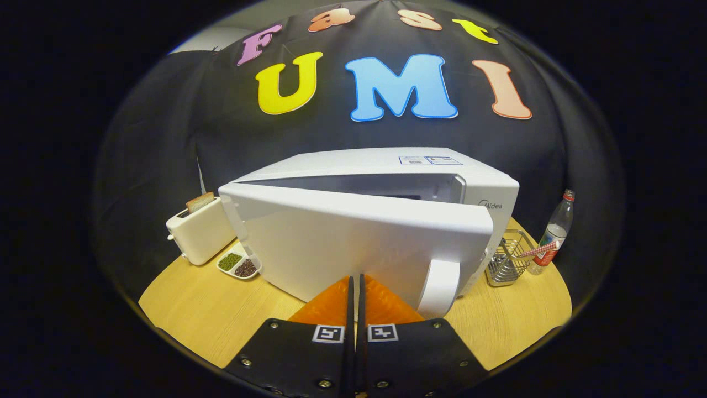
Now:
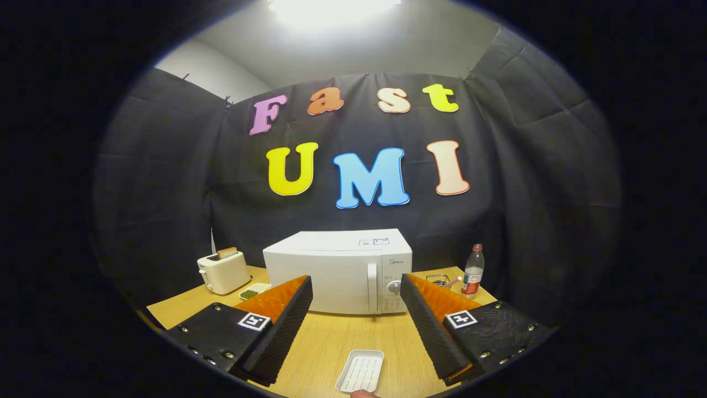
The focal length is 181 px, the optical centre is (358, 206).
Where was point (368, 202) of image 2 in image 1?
[398, 112]
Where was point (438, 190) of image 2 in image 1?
[495, 109]
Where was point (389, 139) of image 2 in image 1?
[420, 49]
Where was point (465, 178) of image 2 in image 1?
[526, 104]
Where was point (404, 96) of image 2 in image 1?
[432, 19]
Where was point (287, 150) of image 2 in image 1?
[282, 66]
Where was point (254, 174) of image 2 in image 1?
[241, 101]
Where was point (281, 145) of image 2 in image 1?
[275, 63]
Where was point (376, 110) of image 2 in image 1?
[399, 23]
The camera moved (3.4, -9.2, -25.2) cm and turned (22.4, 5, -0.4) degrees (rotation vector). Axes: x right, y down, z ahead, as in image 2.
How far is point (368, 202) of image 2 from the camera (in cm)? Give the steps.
Same point in image 1: (398, 112)
Lens distortion: too large to triangulate
Depth by eye ≈ 82.9 cm
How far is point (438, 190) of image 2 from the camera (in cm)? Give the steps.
Same point in image 1: (495, 109)
Lens distortion: too large to triangulate
Depth by eye ≈ 75.0 cm
